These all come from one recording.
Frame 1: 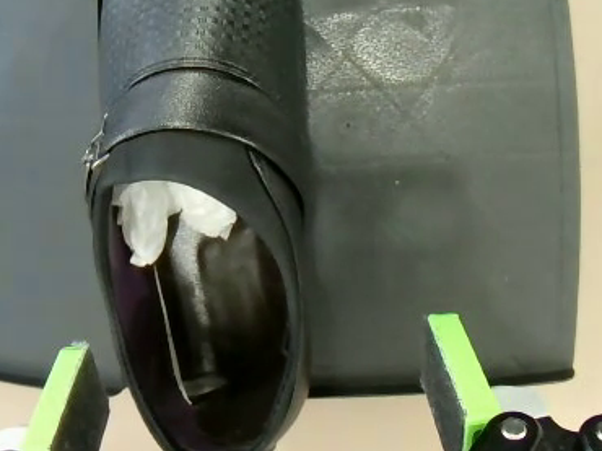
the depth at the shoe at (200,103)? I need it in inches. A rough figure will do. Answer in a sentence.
The camera sees the shoe at (200,103) at a depth of 7 inches.
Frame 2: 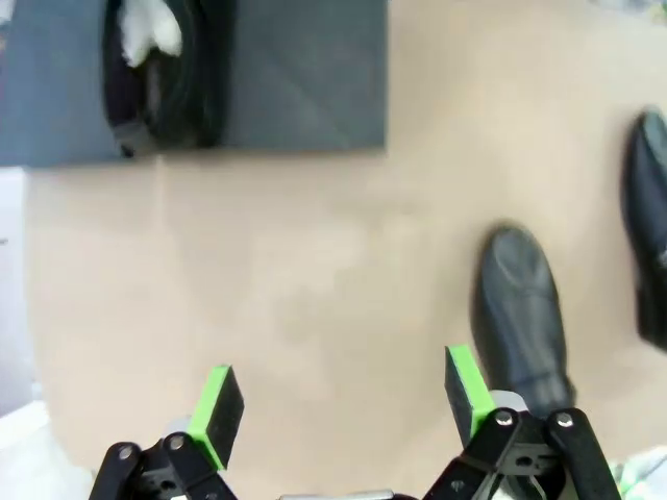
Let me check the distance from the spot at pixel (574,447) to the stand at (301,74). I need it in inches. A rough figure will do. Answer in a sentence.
A string stretched from the spot at pixel (574,447) to the stand at (301,74) would measure 11 inches.
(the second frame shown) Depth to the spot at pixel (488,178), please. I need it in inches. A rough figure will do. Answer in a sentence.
The depth of the spot at pixel (488,178) is 13 inches.
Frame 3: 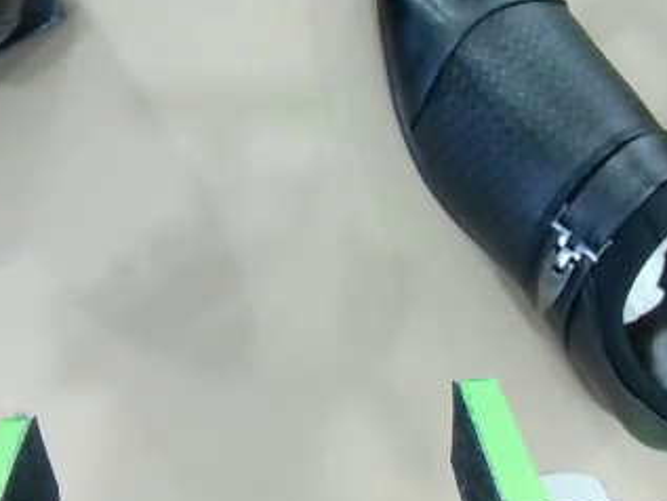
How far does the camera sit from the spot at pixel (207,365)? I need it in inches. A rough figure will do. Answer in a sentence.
The spot at pixel (207,365) lies at roughly 13 inches from the camera.
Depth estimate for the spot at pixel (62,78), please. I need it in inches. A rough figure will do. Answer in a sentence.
The spot at pixel (62,78) has a depth from the camera of 12 inches.
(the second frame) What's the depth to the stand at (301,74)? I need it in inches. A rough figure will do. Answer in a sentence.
The depth of the stand at (301,74) is 11 inches.
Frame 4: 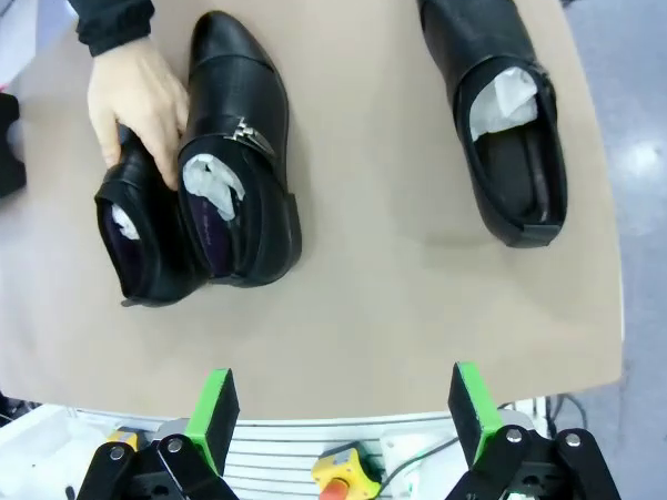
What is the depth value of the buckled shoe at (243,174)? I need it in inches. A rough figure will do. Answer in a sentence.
The image puts the buckled shoe at (243,174) at a depth of 12 inches.
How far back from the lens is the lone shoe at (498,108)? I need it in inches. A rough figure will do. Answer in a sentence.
In camera coordinates, the lone shoe at (498,108) has a depth of 10 inches.
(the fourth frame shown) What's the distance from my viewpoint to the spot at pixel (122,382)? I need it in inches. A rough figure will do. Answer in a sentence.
The range from the camera to the spot at pixel (122,382) is 20 inches.
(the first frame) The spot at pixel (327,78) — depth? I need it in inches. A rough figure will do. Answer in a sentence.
From where the picture was taken, the spot at pixel (327,78) is about 10 inches away.
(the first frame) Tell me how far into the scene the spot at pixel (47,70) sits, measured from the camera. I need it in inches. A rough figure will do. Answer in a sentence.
The image puts the spot at pixel (47,70) at a depth of 10 inches.
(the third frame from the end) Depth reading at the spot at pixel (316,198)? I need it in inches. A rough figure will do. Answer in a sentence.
Along the camera's viewing axis, the spot at pixel (316,198) is 14 inches out.
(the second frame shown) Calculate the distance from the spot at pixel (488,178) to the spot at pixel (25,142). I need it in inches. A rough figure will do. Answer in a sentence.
Measured in 3D, the distance from the spot at pixel (488,178) to the spot at pixel (25,142) is 19 inches.
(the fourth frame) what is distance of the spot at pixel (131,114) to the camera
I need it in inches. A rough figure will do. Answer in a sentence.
From where the picture was taken, the spot at pixel (131,114) is about 12 inches away.
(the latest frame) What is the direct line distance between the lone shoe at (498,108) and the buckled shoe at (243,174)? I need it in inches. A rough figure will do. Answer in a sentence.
distance from the lone shoe at (498,108) to the buckled shoe at (243,174) is roughly 8 inches
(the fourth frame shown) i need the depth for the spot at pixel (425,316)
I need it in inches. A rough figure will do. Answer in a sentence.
In camera coordinates, the spot at pixel (425,316) has a depth of 14 inches.
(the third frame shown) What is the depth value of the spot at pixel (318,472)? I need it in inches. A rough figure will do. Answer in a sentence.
The spot at pixel (318,472) sits 14 inches from the camera.
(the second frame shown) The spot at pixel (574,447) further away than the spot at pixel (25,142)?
Nope.
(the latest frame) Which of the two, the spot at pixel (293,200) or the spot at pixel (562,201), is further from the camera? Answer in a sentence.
Given the spot at pixel (293,200) and the spot at pixel (562,201), the farther one from the lens is the spot at pixel (293,200).
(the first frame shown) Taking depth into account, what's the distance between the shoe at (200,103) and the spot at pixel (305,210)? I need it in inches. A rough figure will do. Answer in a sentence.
The segment joining the shoe at (200,103) and the spot at pixel (305,210) has a length of 2 inches.
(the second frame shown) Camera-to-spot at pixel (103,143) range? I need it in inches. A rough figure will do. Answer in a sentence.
Along the camera's viewing axis, the spot at pixel (103,143) is 12 inches out.
